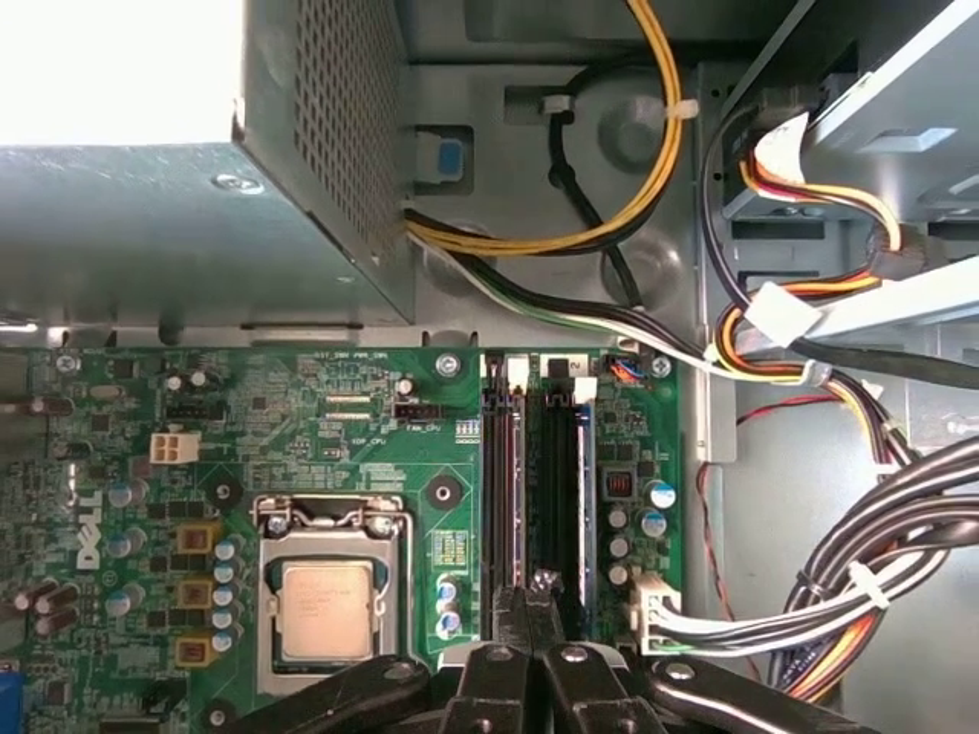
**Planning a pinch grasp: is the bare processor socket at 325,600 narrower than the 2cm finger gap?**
no

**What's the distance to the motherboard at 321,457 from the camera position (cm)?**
20.6

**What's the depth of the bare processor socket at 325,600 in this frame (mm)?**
198

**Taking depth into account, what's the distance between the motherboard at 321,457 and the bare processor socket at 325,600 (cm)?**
4.6

